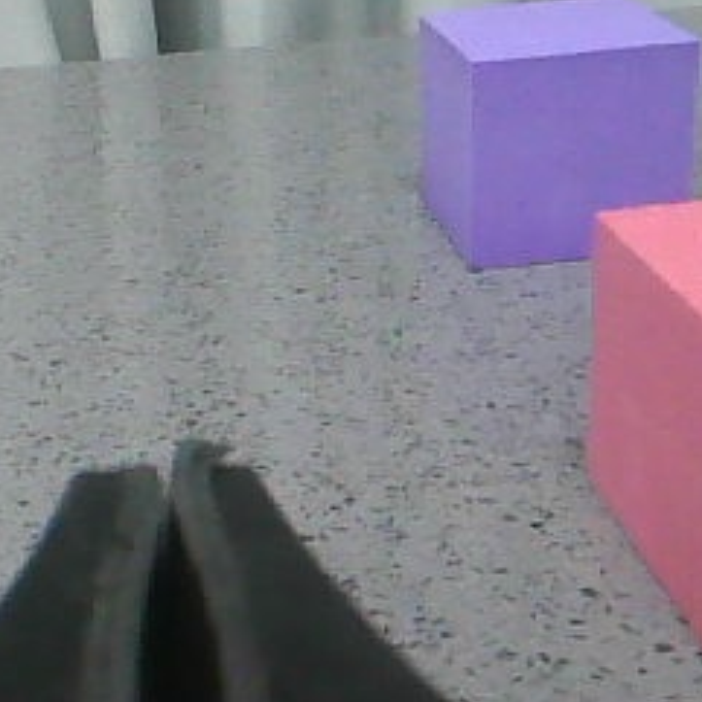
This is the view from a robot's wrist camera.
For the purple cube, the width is 7.7 centimeters.
